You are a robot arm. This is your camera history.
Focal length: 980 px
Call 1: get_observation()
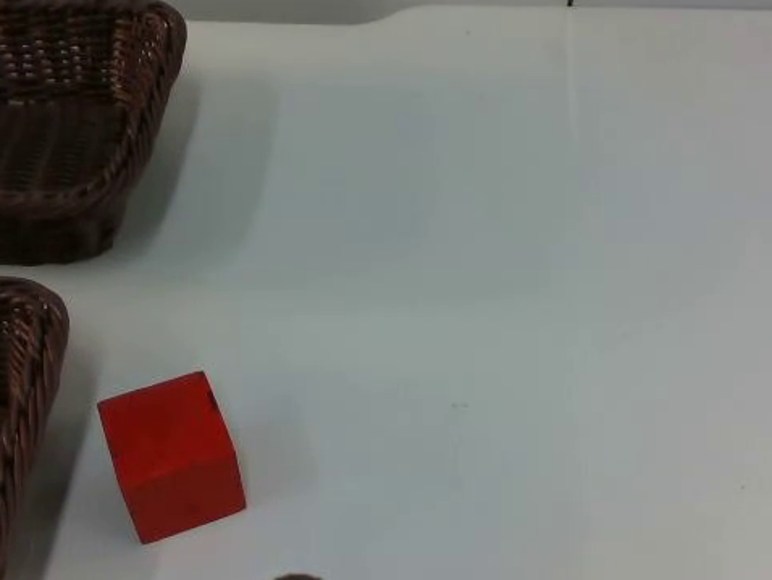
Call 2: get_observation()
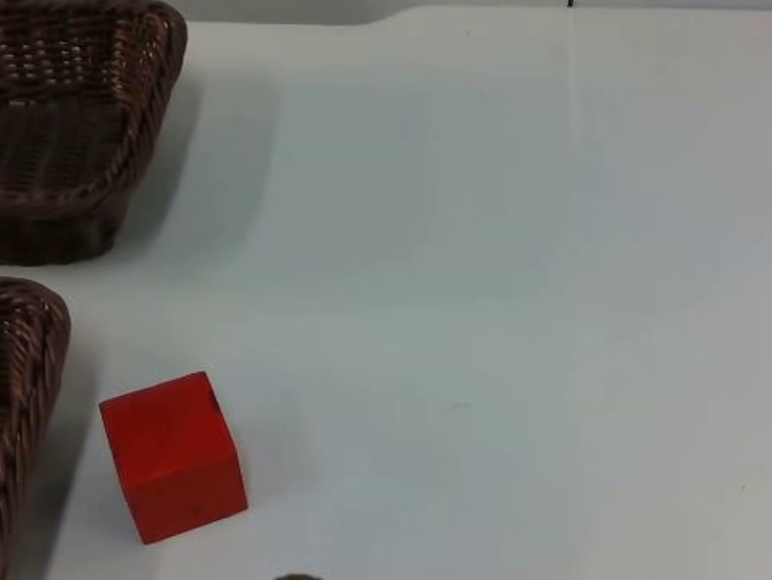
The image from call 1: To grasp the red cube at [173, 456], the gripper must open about 0.048 m.
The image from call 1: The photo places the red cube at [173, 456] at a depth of 0.410 m.
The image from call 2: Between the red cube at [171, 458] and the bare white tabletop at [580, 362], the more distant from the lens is the bare white tabletop.
